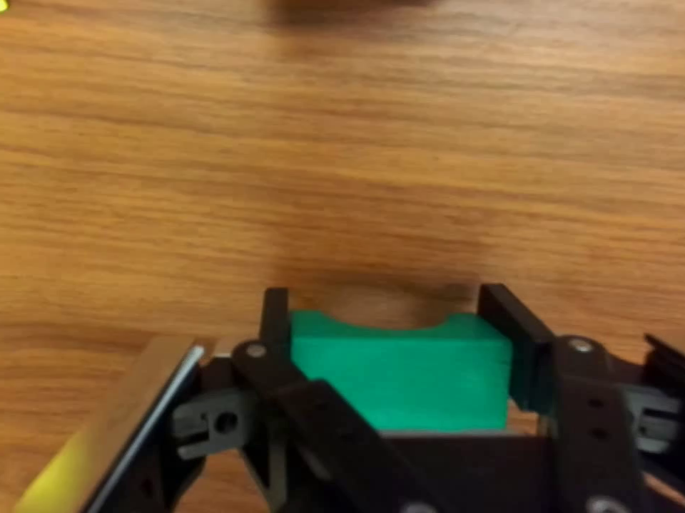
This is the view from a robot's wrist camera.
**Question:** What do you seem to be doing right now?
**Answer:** Gripping a block to move or place it

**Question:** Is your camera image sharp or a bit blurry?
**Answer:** A bit blurry

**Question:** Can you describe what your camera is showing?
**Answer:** A black gripper is holding a green block with a curved notch over a wood-grain surface, with a bit of yellow at the left edges of the view.

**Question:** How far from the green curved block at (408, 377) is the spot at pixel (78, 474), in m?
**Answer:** 0.086 meters

